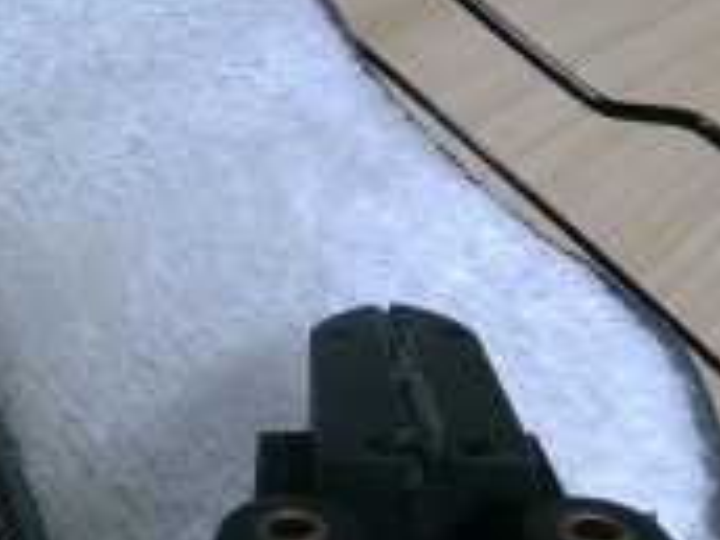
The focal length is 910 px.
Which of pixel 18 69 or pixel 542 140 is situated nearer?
pixel 18 69

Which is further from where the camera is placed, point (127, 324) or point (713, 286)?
point (713, 286)

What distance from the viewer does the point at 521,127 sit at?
22.9 centimetres

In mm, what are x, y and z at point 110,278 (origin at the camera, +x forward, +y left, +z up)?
(121, 34, -1)

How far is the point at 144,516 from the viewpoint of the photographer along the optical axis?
0.309 ft

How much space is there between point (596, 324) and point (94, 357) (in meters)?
0.068

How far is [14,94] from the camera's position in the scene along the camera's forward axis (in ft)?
0.422

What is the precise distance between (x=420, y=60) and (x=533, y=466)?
17.2cm

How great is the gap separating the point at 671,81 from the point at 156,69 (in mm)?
167

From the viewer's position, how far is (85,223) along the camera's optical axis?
0.404 feet

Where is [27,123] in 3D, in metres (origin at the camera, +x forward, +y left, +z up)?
(0.127, 0.047, 0.021)

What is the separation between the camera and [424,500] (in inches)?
3.05

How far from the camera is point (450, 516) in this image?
7.7 centimetres

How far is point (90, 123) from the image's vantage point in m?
0.129

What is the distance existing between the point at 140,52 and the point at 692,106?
16.7 centimetres

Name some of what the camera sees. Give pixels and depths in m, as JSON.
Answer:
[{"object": "sponge", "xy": [131, 177], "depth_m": 0.128}]

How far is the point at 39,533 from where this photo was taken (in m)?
0.106

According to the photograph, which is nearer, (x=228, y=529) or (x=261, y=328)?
(x=228, y=529)
